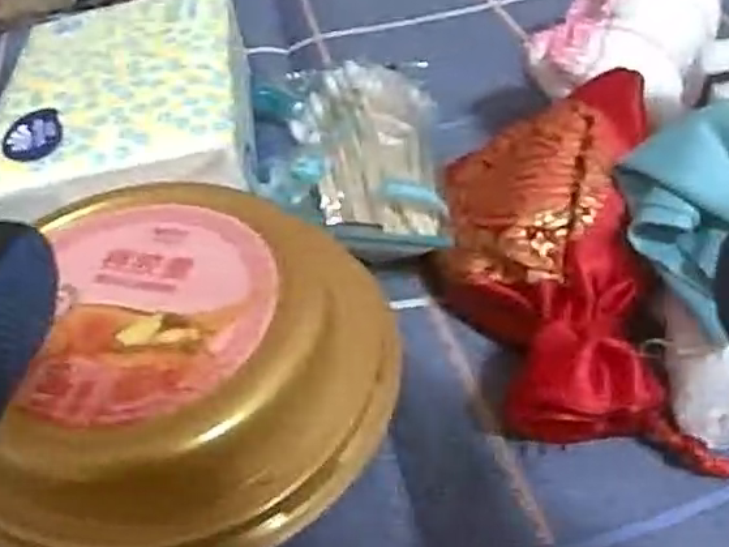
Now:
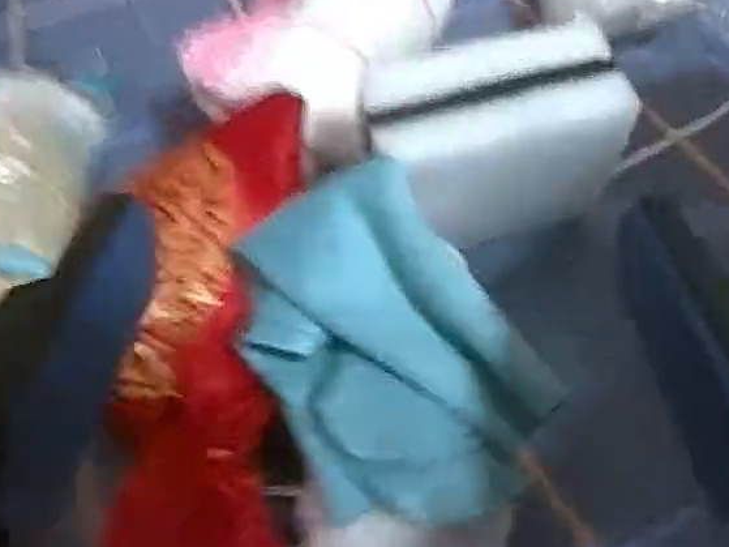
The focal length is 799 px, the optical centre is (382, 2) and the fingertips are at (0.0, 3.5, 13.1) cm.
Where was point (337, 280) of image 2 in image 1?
[706, 176]
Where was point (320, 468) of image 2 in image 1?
[694, 311]
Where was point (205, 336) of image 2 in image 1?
[589, 233]
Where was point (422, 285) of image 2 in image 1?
out of view
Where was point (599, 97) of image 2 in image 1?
out of view
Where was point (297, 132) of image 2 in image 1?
[641, 96]
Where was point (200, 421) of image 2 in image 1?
[587, 293]
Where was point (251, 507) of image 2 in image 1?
[630, 357]
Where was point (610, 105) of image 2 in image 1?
out of view
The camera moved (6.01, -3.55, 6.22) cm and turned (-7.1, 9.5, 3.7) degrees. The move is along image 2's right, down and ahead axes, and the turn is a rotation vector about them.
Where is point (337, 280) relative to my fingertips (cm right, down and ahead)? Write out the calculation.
Same point in image 1: (706, 176)
Lens distortion: noticeable, but triangulation still works here
Without the rotation = (706, 176) rotated by (7.1, -9.5, -3.7) degrees = (563, 53)
Parallax in y = 53 - 280 = -227 px
Pixels from centre = 53 - 2 = 51 px
Depth = (focal length × move down - pixels from centre × move ahead) / parallax = (799 × (-3.55) - 51 × 6.22) / (-227) = (-2836.45 - 317.22) / (-227) = -3153.67 / (-227) = 13.9 cm
Right of the camera ≈ -0.8 cm
Down from the camera ≈ 5.1 cm
From the fingertips = (right, down, depth) - fingertips = (-0.8, 5.1, 13.9) - (0.0, 3.5, 13.1) = (-0.8, 1.6, 0.8) cm
Between the fingers? maybe
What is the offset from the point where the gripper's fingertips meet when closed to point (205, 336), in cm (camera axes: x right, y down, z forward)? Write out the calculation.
Same point in image 1: (589, 233)
Lens distortion: too large to triangulate
Estimated depth ≈ 15.0 cm
Right of the camera ≈ -3.6 cm
Down from the camera ≈ 6.8 cm
From the fingertips = (right, down, depth) - fingertips = (-3.6, 6.8, 15.0) - (0.0, 3.5, 13.1) = (-3.6, 3.3, 1.9) cm
Between the fingers? no
